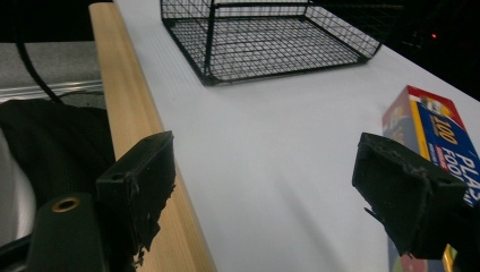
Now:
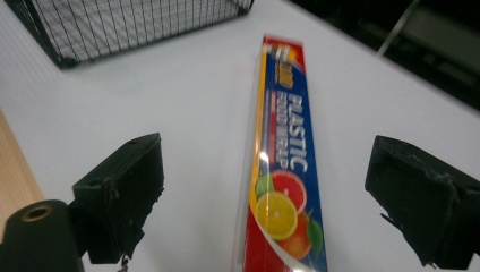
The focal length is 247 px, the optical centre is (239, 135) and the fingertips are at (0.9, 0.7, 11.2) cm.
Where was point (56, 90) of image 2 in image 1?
[199, 102]
